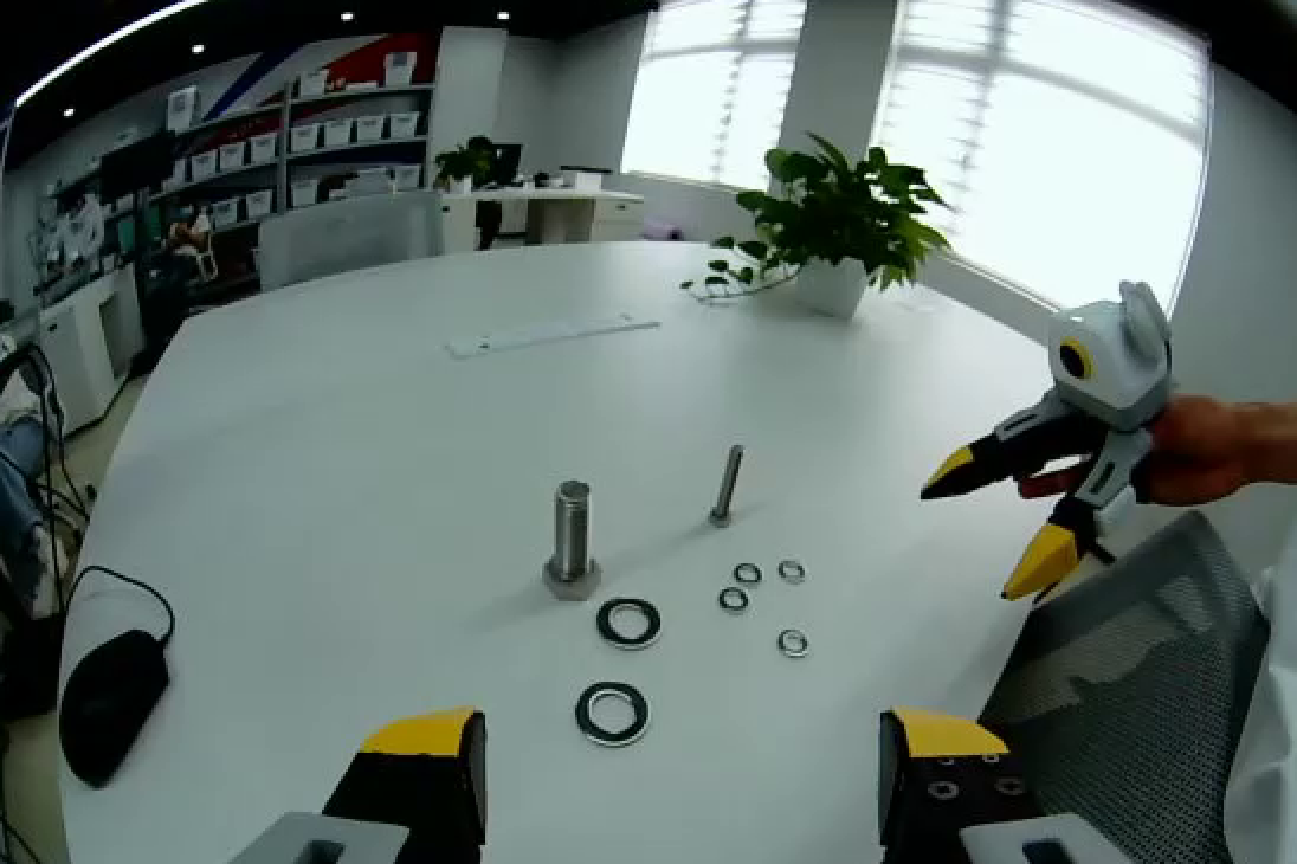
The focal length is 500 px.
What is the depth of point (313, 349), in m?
0.521
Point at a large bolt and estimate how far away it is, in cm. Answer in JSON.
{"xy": [573, 571], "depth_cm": 27.7}
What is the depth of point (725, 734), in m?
0.230
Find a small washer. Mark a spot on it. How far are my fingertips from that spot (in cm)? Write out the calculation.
Where the fingertips would meet: pixel (682, 733), depth ≈ 11.6 cm
Small washer: pixel (614, 604), depth ≈ 28.6 cm
Forward = object depth − fingertip depth = 28.6 − 11.6 = 17.0 cm
Right of the fingertips ≈ -3.5 cm
Down from the fingertips ≈ 0.3 cm
Distance = √(forward² + right² + down²) = √(17.0² + (-3.5)² + 0.3²) = 17.4 cm
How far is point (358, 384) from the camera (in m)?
0.455
